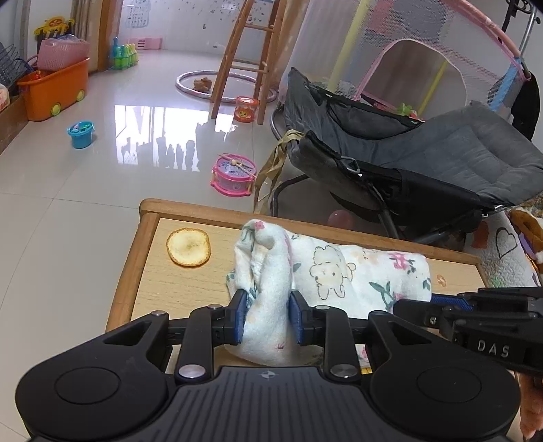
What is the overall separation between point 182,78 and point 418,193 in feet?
6.877

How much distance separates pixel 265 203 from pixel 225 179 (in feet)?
0.600

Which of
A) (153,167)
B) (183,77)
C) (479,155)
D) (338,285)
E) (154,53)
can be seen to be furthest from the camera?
(154,53)

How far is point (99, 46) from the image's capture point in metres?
1.573

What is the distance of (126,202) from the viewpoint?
0.825 m

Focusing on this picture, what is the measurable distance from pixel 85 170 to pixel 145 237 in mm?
981

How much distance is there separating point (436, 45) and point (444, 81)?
1.189 m

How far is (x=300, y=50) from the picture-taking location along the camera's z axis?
1271 millimetres

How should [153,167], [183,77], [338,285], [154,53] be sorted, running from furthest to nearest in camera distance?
[154,53], [183,77], [153,167], [338,285]

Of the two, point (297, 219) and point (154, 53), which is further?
point (154, 53)

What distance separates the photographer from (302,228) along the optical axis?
259 mm

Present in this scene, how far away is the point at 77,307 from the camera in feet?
1.701

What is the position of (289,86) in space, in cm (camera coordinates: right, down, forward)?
(5.7, -42.8, 73.7)

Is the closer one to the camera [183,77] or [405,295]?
[405,295]

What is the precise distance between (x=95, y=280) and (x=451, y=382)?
784 mm

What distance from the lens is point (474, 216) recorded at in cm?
47.2

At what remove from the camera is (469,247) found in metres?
0.812

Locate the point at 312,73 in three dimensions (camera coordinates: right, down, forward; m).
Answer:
(0.209, -0.745, 1.138)

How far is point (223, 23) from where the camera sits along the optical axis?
271.4 cm

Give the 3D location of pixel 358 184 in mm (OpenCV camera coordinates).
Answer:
(147, -62, 418)

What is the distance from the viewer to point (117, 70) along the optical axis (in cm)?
182.9

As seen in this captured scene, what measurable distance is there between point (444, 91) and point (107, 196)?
2361 mm
